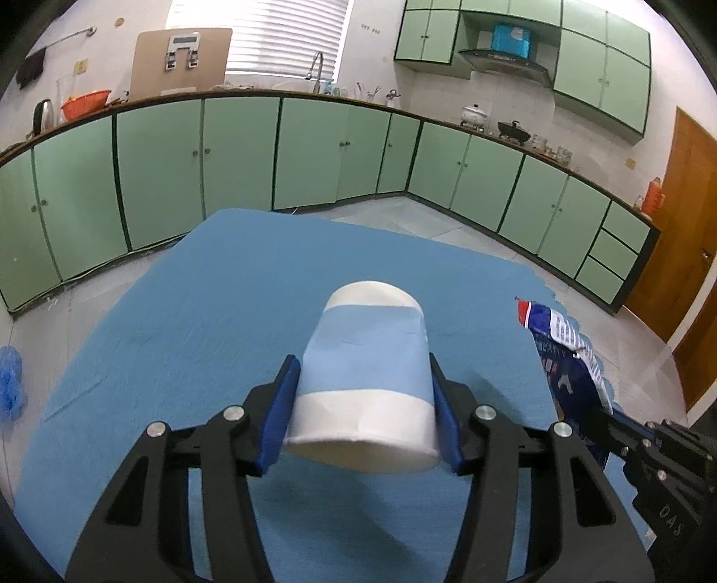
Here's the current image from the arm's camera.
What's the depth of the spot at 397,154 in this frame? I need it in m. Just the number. 2.052
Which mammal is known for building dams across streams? The beaver
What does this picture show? A robotic gripper holds an upside-down paper cup above a blue-covered table in a kitchen with green cabinets.
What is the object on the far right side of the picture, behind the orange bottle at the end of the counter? It is a brown wooden door.
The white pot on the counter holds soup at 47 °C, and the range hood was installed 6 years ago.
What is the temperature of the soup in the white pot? The soup in the white pot is at 47 °C.
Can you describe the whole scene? In a kitchen seen through a wide-angle lens, a black gripper holds a white and blue paper cup over a blue table, while a second gripper at the right holds a dark blue and white packet. Light green cabinets with a dark countertop curve around the room, with pots, a faucet and a window with blinds behind. The floor is pale tile, and a wooden door stands on the right.
